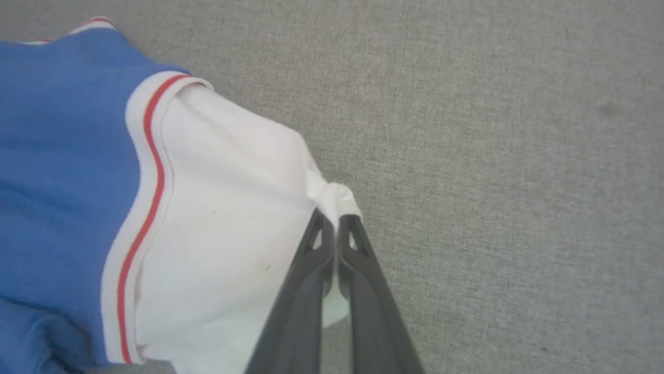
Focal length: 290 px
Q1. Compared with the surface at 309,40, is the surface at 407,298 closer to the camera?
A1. Yes.

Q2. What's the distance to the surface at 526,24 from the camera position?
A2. From the viewpoint of this photo, the surface at 526,24 is 0.152 m away.

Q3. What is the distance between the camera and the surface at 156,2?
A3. The surface at 156,2 lies at roughly 0.170 m from the camera.

